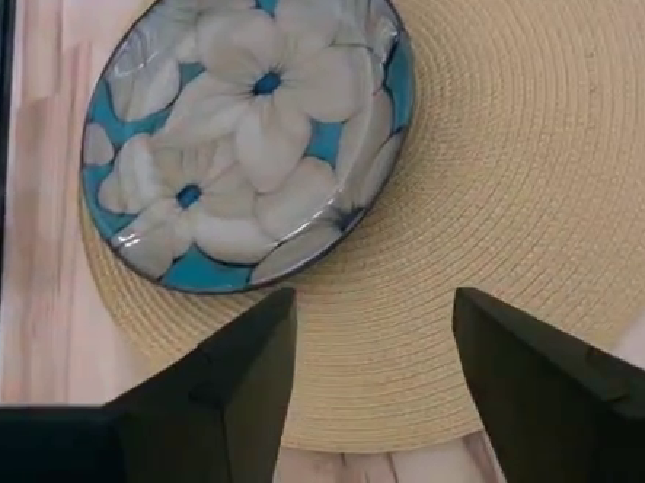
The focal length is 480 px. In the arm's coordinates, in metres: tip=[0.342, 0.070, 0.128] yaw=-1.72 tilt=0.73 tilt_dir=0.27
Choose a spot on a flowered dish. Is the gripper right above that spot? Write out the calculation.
Flowered dish: at (251, 105)
Where the gripper would land: (444, 337)
Error right in the image ~ -0.104 m
Error up in the image ~ 0.138 m
Image right, in the arm's axes = (cos(yaw), sin(yaw)) = (cos(-1.72), sin(-1.72)) = (-0.149, -0.989)
Image up, in the arm's axes = (-sin(yaw), cos(yaw)) = (0.989, -0.149)
Move = error right * image right + error up * image up = -0.104 * (-0.149, -0.989) + 0.138 * (0.989, -0.149) = (0.152, 0.082) m
New position = tip + move = (0.342, 0.070) + (0.152, 0.082) = (0.494, 0.152) m
Distance to move = sqrt(0.152**2 + 0.082**2) = 0.173 m
Lined up (within 0.02 m)? 0.173 >= 0.02, so no
